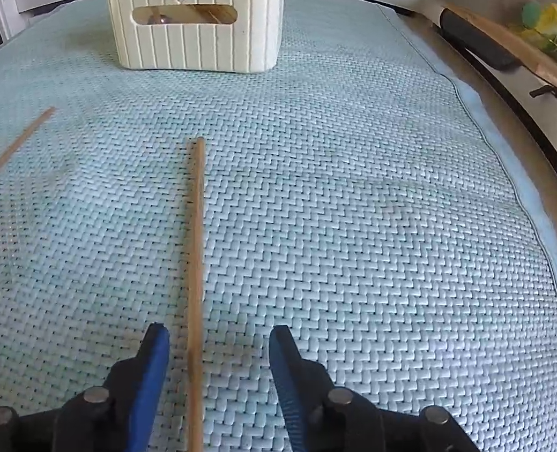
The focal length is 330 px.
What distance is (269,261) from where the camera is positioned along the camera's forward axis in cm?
15.6

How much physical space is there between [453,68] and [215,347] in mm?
482

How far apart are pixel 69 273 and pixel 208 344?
0.078m

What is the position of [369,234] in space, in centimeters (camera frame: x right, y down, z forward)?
(5.0, 0.4, 17.4)

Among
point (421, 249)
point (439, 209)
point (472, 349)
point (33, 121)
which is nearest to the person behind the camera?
point (472, 349)

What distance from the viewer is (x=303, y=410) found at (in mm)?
73

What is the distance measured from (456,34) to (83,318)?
2.154 ft

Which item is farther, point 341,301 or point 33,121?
point 33,121

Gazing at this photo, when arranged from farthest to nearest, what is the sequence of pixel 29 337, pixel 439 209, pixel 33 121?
pixel 33 121 → pixel 439 209 → pixel 29 337

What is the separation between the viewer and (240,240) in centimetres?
16.1

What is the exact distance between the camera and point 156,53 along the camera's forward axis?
0.859 ft

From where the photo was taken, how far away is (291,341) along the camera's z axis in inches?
4.14

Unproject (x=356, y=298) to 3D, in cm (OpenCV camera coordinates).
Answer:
(3.7, 3.3, 14.9)

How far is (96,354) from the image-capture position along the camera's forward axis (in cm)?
11.4

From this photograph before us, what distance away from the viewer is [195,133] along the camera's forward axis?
0.696 feet

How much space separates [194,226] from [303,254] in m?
0.056

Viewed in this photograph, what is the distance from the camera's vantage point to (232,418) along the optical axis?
0.108 m

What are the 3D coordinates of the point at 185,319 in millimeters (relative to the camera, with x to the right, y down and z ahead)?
(-39, 40, 132)

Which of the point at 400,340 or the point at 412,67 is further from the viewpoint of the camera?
the point at 412,67

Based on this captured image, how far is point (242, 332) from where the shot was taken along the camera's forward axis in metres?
0.132

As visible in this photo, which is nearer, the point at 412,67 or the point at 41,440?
the point at 41,440

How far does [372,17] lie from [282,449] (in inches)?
25.12

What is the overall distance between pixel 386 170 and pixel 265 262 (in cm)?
11.3
